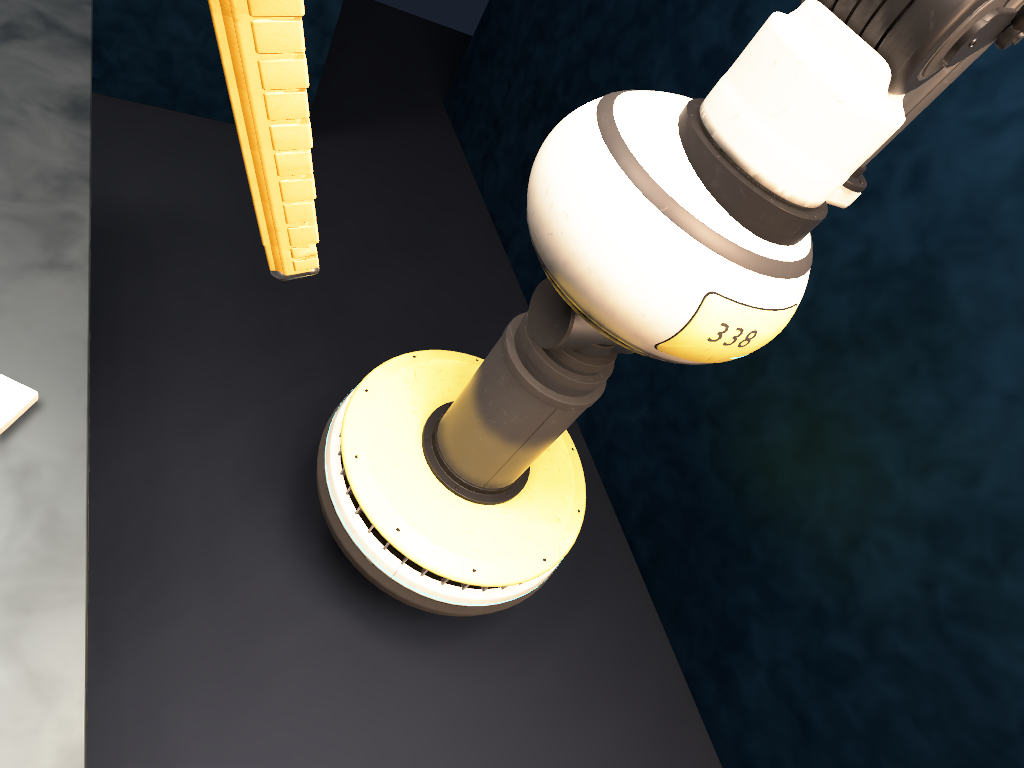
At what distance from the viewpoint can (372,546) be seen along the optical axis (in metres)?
0.956

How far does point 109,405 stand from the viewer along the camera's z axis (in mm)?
1115

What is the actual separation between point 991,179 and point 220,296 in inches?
53.61

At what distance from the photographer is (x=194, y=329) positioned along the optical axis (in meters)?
1.282

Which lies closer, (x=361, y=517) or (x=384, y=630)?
(x=361, y=517)

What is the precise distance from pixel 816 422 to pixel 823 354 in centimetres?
11.7

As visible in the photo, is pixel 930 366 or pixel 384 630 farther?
pixel 384 630

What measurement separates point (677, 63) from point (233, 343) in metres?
1.101

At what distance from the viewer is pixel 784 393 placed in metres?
1.168

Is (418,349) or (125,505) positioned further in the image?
(418,349)

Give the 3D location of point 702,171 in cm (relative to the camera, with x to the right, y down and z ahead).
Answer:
(17.5, -19.5, 59.6)

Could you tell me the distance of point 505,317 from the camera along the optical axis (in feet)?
5.782

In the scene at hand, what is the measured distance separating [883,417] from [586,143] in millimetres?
707

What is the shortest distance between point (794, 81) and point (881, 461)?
70.8cm

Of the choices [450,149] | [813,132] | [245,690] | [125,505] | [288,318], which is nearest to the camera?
[813,132]

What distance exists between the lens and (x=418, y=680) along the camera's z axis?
1.091m

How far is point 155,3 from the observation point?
1.412 m

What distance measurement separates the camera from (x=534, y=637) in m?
1.240

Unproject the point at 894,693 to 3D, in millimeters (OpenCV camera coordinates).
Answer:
(592, 479, 1004)

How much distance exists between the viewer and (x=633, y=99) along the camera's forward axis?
663mm

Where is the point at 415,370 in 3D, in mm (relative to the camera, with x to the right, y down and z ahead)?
(-168, -23, 1126)

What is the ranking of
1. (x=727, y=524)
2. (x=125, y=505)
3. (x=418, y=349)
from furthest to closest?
(x=418, y=349), (x=727, y=524), (x=125, y=505)

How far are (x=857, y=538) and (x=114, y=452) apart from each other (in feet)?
4.027
